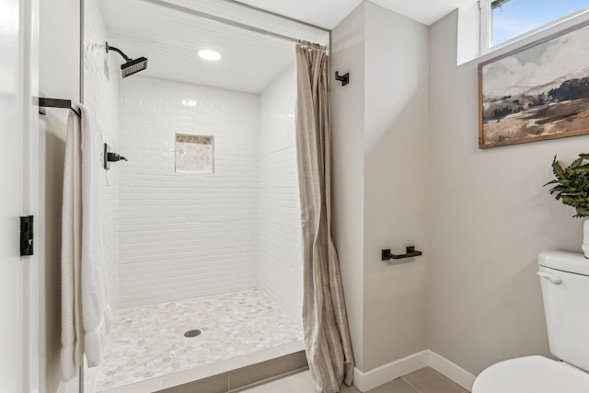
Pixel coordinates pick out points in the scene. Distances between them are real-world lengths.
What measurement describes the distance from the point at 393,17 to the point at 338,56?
1.28 ft

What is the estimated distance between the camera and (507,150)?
1.54 meters

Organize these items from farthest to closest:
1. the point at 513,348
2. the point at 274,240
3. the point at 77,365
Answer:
the point at 274,240, the point at 513,348, the point at 77,365

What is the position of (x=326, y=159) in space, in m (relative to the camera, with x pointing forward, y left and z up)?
(1.89, -0.21, 0.24)

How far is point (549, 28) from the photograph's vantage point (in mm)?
1377

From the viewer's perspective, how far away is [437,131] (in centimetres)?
191

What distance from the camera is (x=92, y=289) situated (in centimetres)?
101

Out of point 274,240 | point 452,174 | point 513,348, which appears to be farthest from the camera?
point 274,240

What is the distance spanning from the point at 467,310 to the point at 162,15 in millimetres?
2664

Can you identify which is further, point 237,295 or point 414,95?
point 237,295

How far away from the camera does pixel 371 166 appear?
1.73 metres

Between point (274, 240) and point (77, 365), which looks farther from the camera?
point (274, 240)

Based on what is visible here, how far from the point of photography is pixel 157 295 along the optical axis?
2904 millimetres

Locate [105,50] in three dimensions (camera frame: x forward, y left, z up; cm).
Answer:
(203, 132, 102)

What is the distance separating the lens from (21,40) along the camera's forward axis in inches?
31.8

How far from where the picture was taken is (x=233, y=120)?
10.6 feet

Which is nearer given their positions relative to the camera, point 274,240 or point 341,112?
point 341,112

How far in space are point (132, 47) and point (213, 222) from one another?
174cm

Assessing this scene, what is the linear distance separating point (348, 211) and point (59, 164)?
4.76 feet

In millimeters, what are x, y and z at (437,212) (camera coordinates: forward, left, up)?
(1924, -952, -104)

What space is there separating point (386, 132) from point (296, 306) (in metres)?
1.65

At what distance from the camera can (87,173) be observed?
40.5 inches

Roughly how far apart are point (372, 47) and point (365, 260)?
127cm
